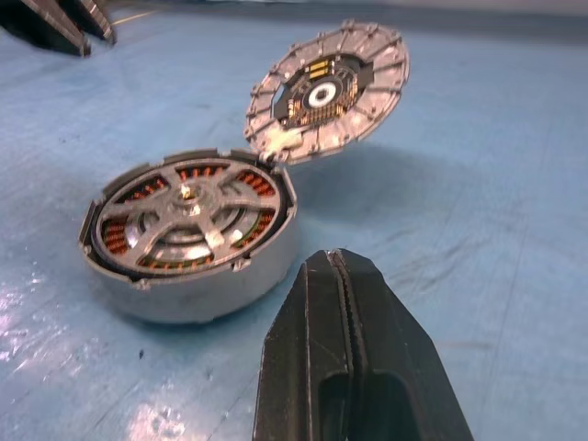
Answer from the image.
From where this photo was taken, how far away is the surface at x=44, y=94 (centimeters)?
39 cm

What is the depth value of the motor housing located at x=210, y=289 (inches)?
6 in

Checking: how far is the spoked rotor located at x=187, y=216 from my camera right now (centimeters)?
16 cm

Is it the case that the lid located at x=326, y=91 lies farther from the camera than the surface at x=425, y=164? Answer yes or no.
no

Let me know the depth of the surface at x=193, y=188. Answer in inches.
7 in

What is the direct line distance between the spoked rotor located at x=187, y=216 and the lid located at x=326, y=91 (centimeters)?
10 cm

